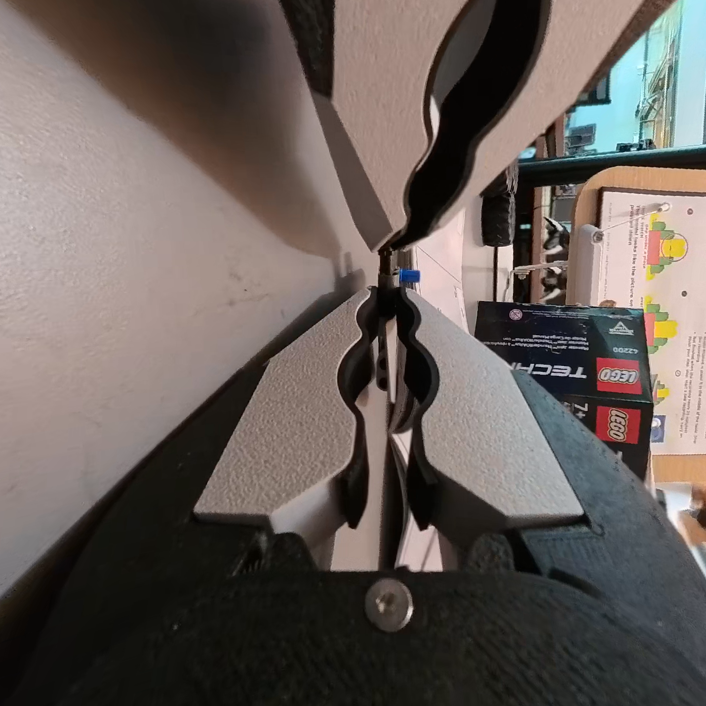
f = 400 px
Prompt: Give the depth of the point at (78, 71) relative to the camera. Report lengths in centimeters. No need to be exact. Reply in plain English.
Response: The point at (78, 71) has a depth from the camera of 6 cm.

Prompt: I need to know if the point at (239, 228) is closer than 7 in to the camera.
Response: Yes.

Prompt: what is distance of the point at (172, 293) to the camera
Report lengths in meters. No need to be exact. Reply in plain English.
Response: The camera sees the point at (172, 293) at a depth of 0.08 m.

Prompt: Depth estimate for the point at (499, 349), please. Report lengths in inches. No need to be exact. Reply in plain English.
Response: The point at (499, 349) lies at roughly 14 in from the camera.

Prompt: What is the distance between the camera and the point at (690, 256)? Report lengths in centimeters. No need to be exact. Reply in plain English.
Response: The depth of the point at (690, 256) is 39 cm.

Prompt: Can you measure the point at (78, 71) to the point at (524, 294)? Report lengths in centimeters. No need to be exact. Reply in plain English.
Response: The distance of the point at (78, 71) from the point at (524, 294) is about 181 cm.

